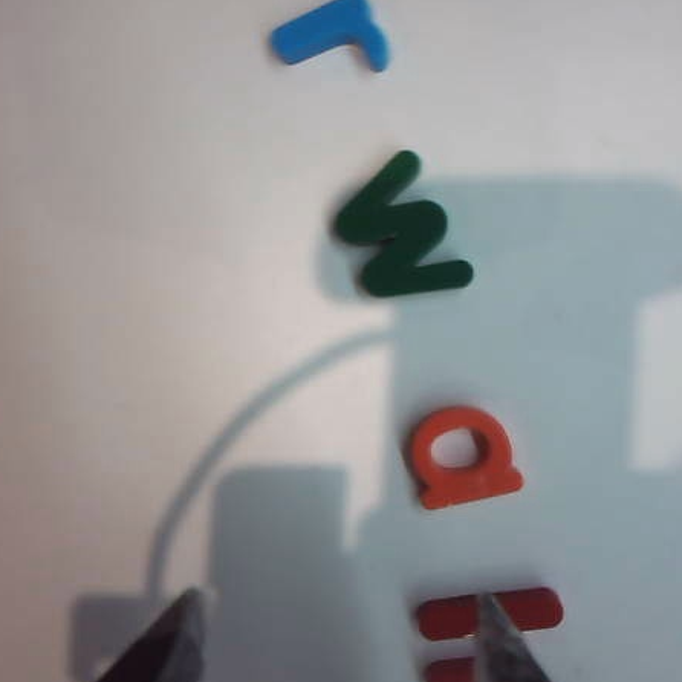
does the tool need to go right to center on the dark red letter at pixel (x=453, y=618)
Yes

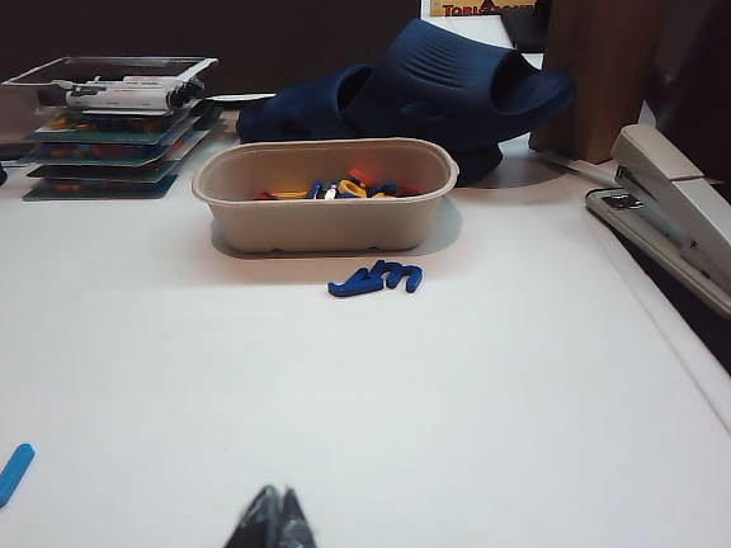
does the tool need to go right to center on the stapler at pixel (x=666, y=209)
Yes

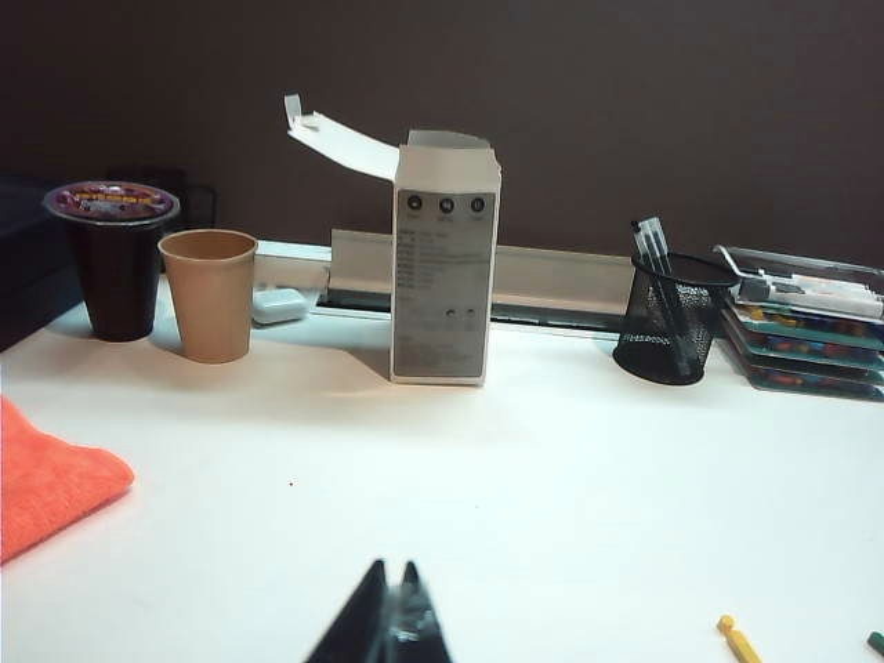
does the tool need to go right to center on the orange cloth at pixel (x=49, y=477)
No

